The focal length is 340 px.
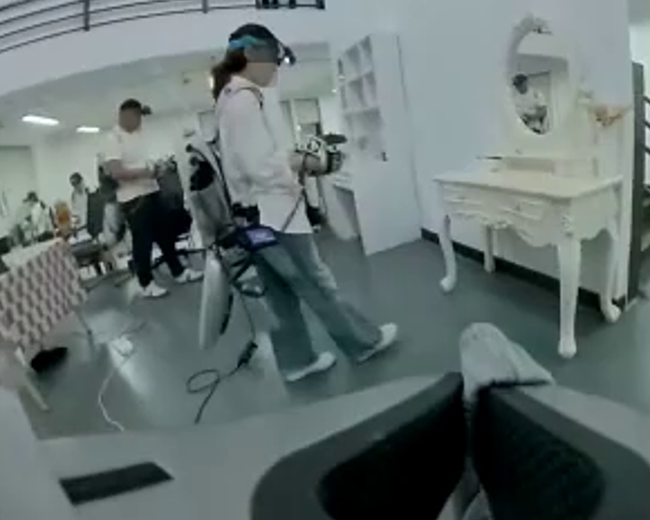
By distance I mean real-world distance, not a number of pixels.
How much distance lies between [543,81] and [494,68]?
38.3 cm

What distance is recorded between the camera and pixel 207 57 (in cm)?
418.0

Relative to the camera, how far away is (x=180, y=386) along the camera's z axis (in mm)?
1962

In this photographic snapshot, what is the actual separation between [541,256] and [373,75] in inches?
80.97

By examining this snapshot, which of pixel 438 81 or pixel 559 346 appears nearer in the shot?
pixel 559 346

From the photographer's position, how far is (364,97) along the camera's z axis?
2967 mm

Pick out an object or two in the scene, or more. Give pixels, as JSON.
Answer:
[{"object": "grey cloth", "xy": [496, 366]}]

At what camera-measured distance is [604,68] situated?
989 millimetres

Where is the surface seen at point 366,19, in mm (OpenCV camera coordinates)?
(223, -2287, 2851)

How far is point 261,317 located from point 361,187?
1.29 metres

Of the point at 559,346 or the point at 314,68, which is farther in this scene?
the point at 314,68

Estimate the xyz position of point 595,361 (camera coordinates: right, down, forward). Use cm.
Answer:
(111.5, 50.9, 115.5)

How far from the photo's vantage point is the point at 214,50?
404.1 cm

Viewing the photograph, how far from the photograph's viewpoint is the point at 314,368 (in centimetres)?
178.2

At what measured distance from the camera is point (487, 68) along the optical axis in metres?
1.66

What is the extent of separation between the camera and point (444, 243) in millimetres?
2032

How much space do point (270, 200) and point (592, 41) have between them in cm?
161.1

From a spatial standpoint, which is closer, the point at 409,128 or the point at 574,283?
the point at 574,283
